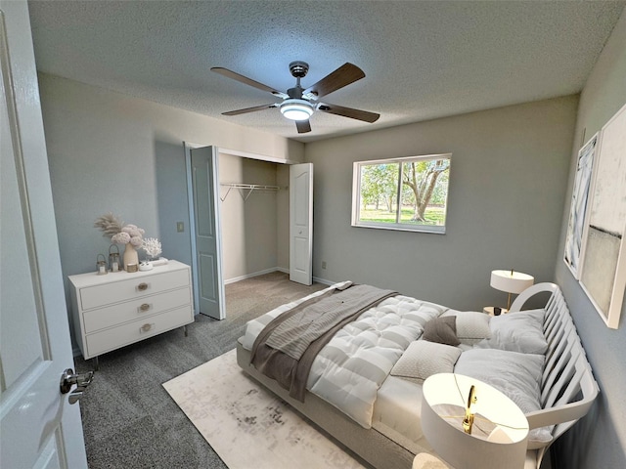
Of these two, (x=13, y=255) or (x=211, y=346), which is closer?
(x=13, y=255)

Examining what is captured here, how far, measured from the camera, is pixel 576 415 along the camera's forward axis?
962 millimetres

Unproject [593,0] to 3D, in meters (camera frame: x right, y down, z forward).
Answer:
(1.38, -1.15, 1.29)

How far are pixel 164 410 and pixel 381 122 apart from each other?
11.8 ft

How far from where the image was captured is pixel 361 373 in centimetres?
149

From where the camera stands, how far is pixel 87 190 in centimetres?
241

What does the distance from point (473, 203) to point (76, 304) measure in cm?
393

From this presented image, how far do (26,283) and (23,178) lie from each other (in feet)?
0.79

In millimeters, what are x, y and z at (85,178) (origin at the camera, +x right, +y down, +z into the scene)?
(-2070, -512, 2395)

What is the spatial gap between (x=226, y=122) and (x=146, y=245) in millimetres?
1829

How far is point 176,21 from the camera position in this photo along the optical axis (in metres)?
1.51

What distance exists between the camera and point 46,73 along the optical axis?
214cm

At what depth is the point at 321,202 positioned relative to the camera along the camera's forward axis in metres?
4.38

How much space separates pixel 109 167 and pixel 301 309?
89.8 inches

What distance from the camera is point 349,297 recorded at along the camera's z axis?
8.14ft

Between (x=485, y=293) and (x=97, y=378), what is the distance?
3.84 meters

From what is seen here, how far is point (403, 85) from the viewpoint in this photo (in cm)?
227

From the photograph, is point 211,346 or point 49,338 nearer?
point 49,338

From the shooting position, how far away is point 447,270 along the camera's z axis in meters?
3.25

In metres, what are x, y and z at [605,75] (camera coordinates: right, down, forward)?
(1.77, -0.96, 1.59)

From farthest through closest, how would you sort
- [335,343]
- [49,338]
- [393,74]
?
[393,74] → [335,343] → [49,338]

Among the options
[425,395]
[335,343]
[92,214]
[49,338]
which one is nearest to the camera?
[49,338]
